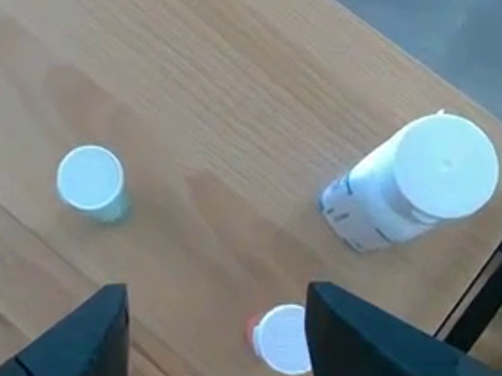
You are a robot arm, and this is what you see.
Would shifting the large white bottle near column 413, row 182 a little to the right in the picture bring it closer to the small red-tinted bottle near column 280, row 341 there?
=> No.
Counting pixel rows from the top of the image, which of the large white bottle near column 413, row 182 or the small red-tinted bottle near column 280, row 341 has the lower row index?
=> The large white bottle.
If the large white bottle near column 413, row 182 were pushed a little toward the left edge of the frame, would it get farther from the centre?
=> No.
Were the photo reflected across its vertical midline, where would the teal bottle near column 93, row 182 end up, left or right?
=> Right.
